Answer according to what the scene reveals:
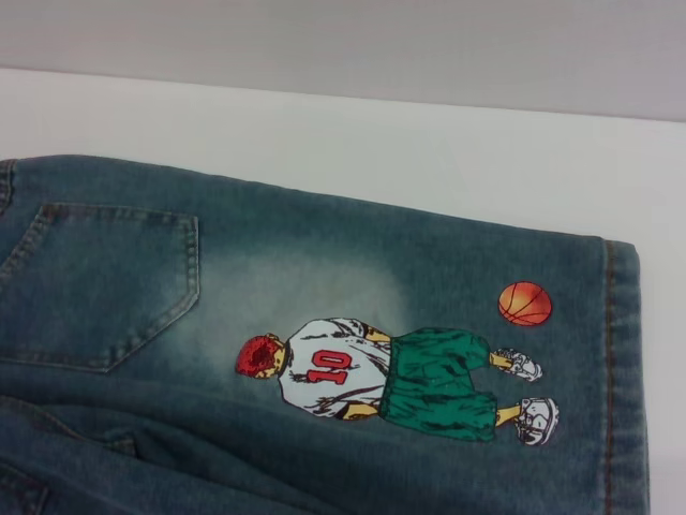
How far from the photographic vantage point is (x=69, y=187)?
443 mm

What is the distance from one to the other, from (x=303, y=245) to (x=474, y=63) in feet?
0.549

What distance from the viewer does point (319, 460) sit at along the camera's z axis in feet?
1.009

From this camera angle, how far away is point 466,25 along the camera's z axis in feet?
1.341

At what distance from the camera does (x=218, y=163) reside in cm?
45.7

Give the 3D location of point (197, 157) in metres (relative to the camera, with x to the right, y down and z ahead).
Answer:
(-0.109, -0.073, 0.464)

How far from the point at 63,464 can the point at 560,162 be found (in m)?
0.327

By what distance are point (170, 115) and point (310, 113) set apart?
0.108m

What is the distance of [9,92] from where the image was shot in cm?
54.2

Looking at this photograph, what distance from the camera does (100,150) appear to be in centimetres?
48.0

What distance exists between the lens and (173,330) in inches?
14.52

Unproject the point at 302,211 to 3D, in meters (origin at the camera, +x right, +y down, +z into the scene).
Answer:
(-0.030, -0.030, 0.409)

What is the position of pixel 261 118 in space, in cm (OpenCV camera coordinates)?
(-6.6, -10.4, 48.3)

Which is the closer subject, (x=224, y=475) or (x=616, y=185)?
(x=224, y=475)

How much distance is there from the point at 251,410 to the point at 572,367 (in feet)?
0.530

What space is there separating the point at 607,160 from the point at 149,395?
307mm

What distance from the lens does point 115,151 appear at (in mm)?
478

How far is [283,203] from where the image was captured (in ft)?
1.365

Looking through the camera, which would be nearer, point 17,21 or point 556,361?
point 556,361

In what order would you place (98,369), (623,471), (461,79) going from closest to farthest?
(623,471) → (98,369) → (461,79)

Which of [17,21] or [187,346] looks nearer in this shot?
[187,346]

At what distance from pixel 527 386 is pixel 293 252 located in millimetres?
156

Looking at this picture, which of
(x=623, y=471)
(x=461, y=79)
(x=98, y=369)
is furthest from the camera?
(x=461, y=79)
